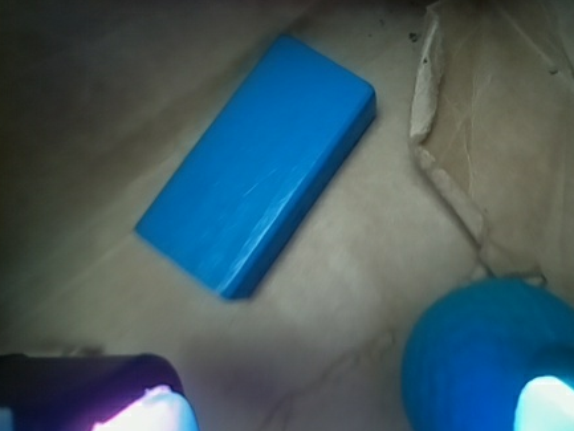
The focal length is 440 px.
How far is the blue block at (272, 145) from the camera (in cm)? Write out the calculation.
Actual size ≈ 6.2 cm
Opposite edges: (186, 271), (331, 61)
Size in pixels = sqrt((331 - 186)^2 + (271 - 61)^2) = 255 px
Depth = focal length * actual size / size in pixels = 440 * 6.2 / 255 = 10.7 cm
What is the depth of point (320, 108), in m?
0.107
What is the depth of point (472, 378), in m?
0.087
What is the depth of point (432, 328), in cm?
9.2
